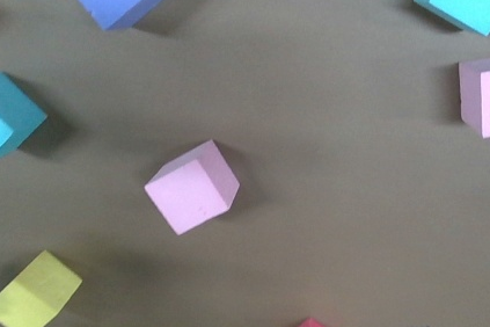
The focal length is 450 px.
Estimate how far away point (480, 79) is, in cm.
38.7
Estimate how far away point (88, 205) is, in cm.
50.9
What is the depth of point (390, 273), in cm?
53.0
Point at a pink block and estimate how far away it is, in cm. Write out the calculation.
Position in the image: (194, 189)
Edges: (160, 209), (229, 167)
Apparent size = sqrt((229 - 160)^2 + (209 - 167)^2) = 81 px
True size: about 8.3 cm
Distance from the camera = focal length * true size / apparent size = 450 * 8.3 / 81 = 46.1 cm
